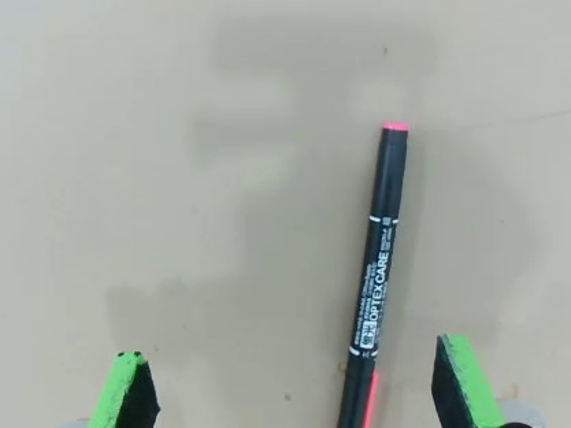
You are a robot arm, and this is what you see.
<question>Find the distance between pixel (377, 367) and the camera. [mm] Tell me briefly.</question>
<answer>About 190 mm from the camera.</answer>
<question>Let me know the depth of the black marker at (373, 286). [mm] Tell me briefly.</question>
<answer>174 mm, roughly.</answer>
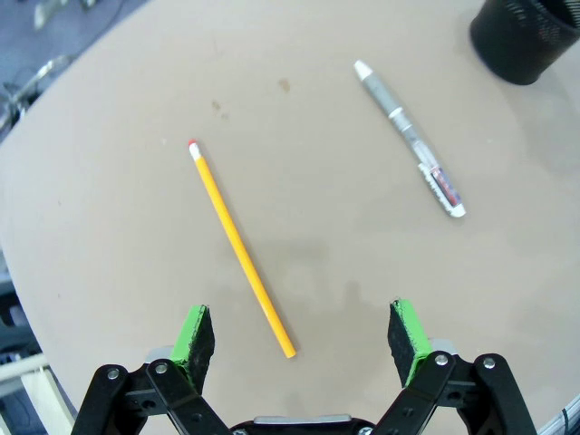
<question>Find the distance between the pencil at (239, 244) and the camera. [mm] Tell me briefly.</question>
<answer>About 243 mm from the camera.</answer>
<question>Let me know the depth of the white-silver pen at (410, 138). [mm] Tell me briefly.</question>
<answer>228 mm, roughly.</answer>
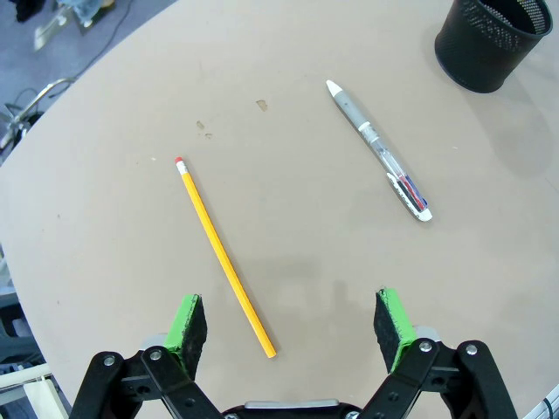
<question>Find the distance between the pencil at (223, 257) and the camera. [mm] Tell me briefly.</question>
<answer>About 251 mm from the camera.</answer>
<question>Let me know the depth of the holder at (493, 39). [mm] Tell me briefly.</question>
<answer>167 mm, roughly.</answer>
